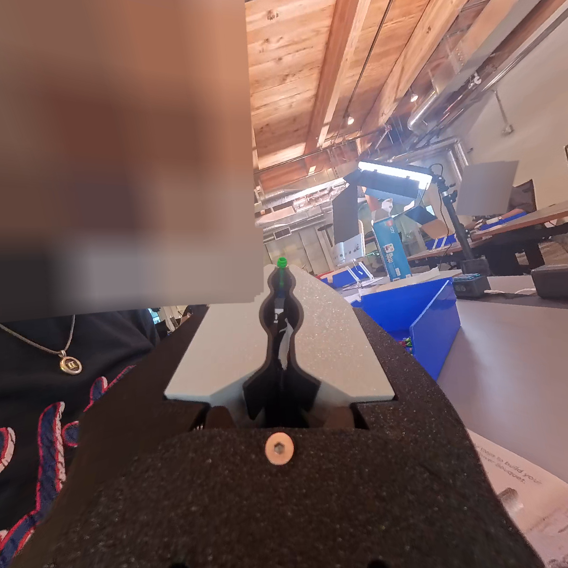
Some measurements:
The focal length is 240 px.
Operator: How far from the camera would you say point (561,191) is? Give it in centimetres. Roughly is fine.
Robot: Roughly 356 cm.
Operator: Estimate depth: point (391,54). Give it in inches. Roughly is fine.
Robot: 130 in.
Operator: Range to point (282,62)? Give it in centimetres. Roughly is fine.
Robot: Approximately 286 cm.
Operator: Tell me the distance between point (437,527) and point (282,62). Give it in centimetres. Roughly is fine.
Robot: I get 390 cm.
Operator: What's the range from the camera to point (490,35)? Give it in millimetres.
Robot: Point (490,35) sits about 2486 mm away.
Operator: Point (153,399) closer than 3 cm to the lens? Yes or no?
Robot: no
